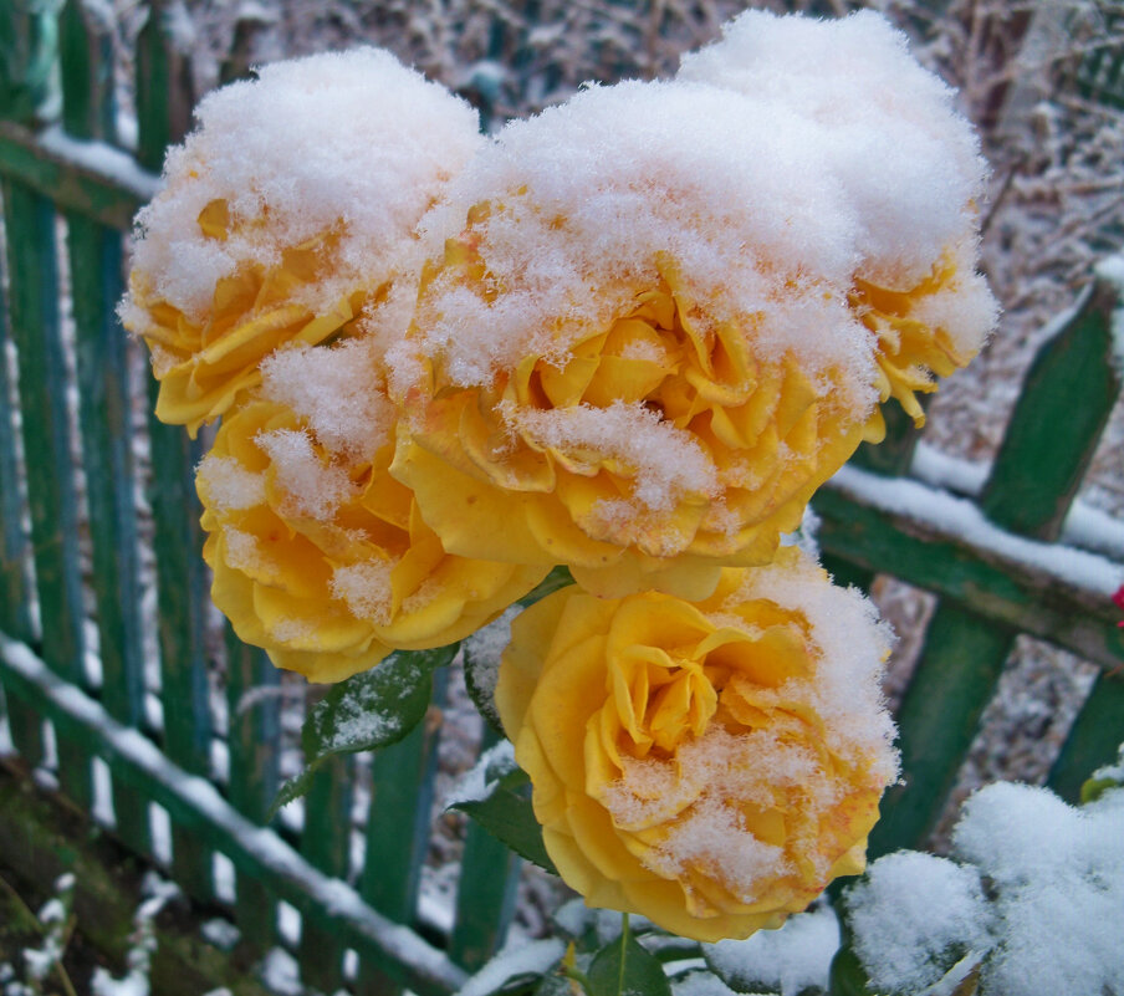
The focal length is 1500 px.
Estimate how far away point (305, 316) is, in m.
0.26
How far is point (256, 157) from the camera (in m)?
0.27
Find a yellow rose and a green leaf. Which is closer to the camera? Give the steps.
Yellow rose: at (637, 341), depth ~ 23.2 cm
Green leaf: at (366, 713), depth ~ 32.2 cm
Comparison: 23.2 < 32.2
Closer: yellow rose
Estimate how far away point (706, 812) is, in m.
0.26
